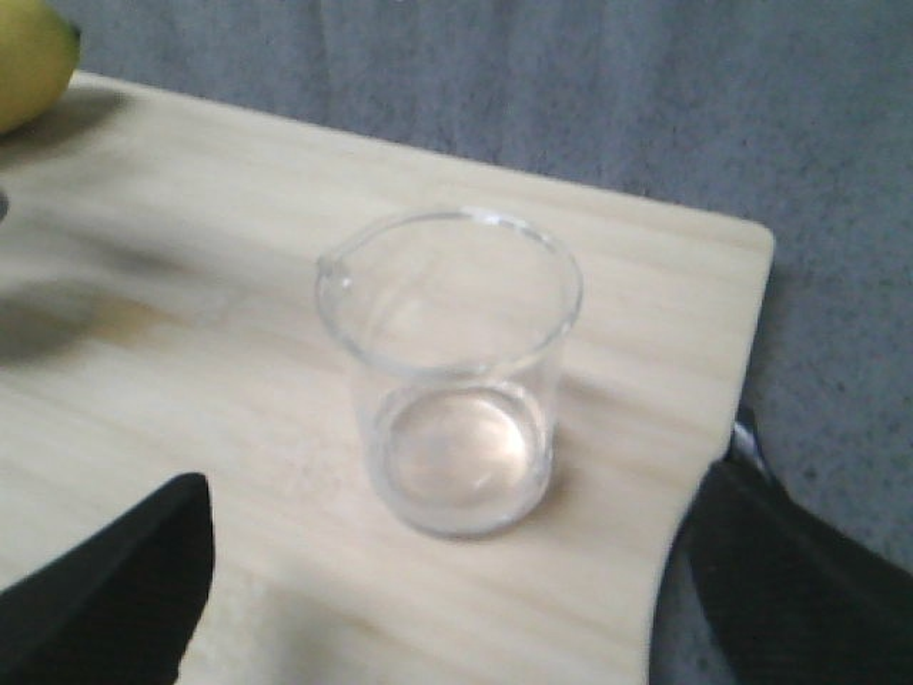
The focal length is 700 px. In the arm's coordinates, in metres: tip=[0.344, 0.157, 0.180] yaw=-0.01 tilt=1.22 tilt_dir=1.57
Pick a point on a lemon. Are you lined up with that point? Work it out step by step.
Lemon: pixel (39, 46)
Where the gripper would land if lowered straight down: (472, 626)
Error right in the image ≈ -0.154 m
Error up in the image ≈ 0.204 m
Image right, in the arm's axes = (cos(yaw), sin(yaw)) = (cos(-0.01), sin(-0.01)) = (1.000, -0.010)
Image up, in the arm's axes = (-sin(yaw), cos(yaw)) = (0.010, 1.000)
Move = error right × image right + error up × image up = -0.154 × (1.000, -0.010) + 0.204 × (0.010, 1.000) = (-0.152, 0.206) m
New position = tip + move = (0.344, 0.157) + (-0.152, 0.206) = (0.192, 0.363) m
Distance to move = √((-0.152)² + 0.206²) = 0.256 m
Lined up (within 0.02 m)? 0.256 ≥ 0.02, so no
